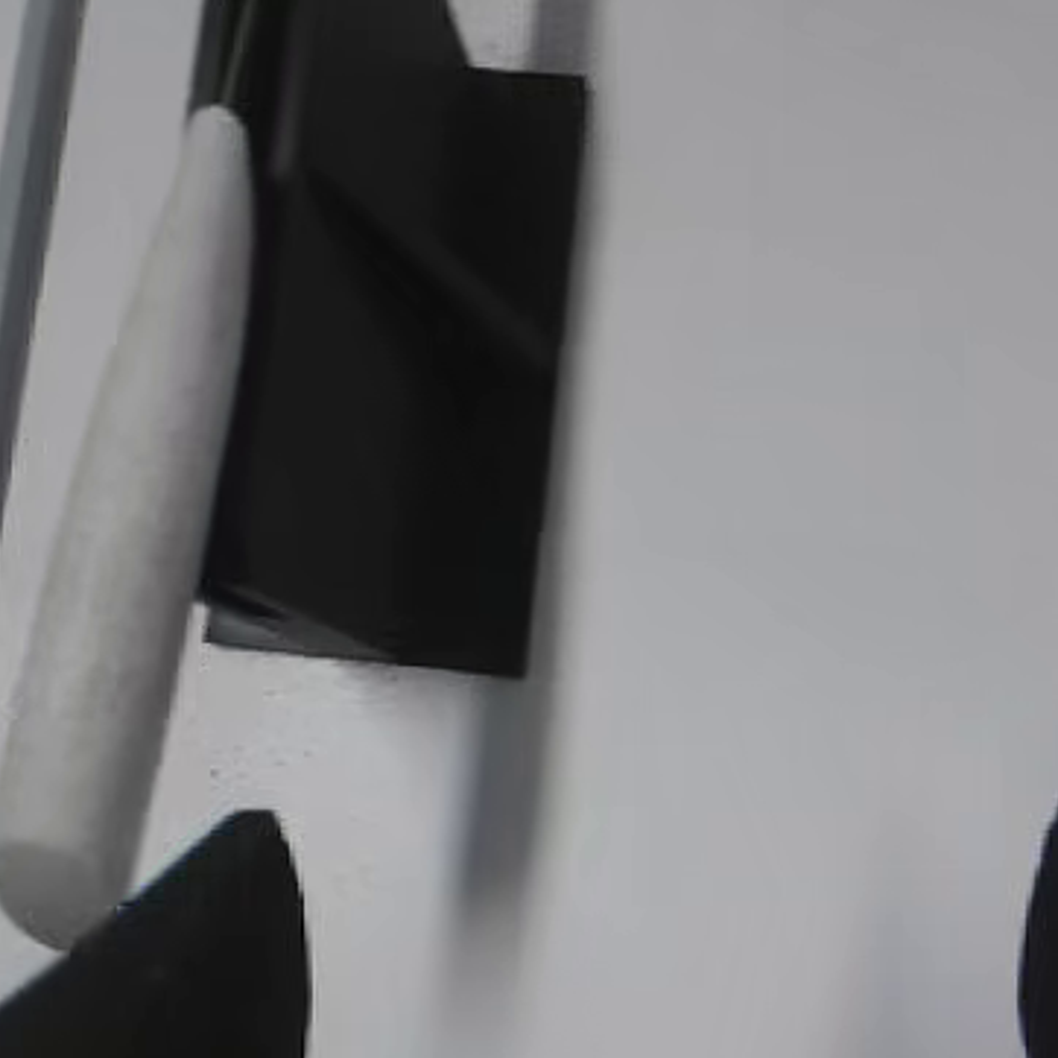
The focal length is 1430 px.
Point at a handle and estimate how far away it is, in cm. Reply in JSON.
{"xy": [83, 746], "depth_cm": 19.7}
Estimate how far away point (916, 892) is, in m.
0.335
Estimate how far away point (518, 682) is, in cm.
34.4
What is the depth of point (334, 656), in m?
0.342
